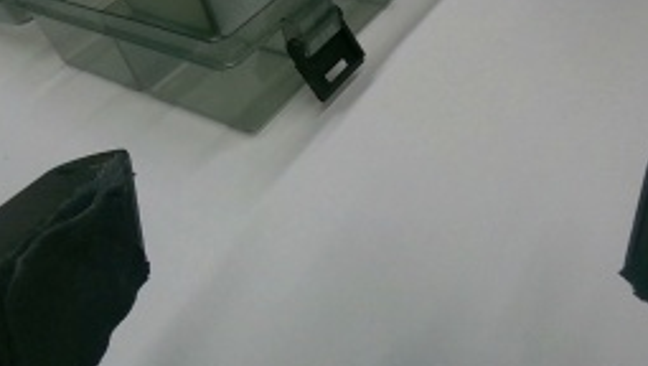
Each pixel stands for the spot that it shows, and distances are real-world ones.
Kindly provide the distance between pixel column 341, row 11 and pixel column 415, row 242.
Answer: Looks like 3.8in.
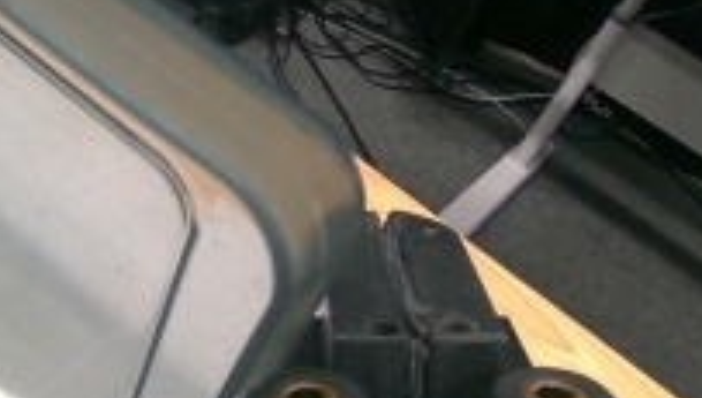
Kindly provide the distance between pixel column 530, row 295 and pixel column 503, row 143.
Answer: Looks like 55.2in.
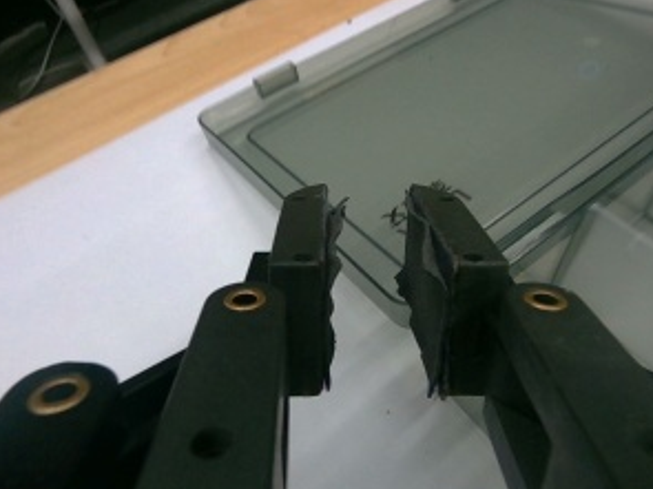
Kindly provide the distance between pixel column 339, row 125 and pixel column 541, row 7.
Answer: Looks like 5.3in.
